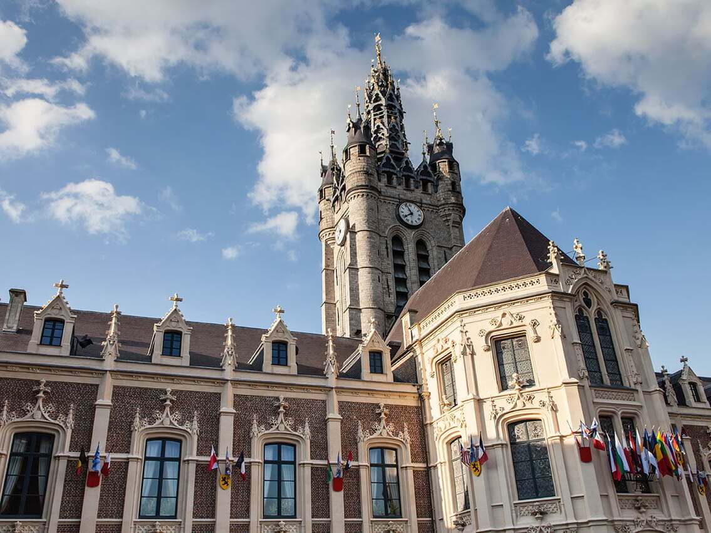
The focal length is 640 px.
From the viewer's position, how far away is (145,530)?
1972 centimetres

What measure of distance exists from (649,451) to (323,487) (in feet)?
35.2

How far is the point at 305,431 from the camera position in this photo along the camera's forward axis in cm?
2283

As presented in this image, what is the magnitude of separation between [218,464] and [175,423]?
199cm

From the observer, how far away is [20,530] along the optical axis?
60.7ft

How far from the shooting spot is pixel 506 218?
90.4 feet

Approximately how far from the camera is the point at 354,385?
79.8 ft

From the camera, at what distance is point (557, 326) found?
21.6 metres

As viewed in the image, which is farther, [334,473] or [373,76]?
[373,76]

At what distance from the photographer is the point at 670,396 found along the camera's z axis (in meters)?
27.4

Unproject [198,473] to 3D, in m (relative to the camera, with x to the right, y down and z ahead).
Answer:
(-5.15, 6.79, 21.00)

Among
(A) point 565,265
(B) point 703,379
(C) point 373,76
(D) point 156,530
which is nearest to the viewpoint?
(D) point 156,530

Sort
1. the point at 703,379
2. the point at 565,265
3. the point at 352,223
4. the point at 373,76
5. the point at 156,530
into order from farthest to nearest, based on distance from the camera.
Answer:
the point at 373,76 > the point at 352,223 > the point at 703,379 > the point at 565,265 > the point at 156,530

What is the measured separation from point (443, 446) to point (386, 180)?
2717cm

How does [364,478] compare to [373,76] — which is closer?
[364,478]

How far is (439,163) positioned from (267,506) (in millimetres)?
34205

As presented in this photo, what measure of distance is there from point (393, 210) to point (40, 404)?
29.7 meters

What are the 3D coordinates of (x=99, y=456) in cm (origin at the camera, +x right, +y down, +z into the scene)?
(-798, 593, 1991)

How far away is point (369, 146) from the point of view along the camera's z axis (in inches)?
1845

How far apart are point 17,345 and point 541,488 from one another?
1809 cm

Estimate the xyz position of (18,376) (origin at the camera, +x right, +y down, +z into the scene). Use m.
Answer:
(-10.88, 3.54, 20.64)

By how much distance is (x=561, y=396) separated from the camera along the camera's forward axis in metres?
20.6
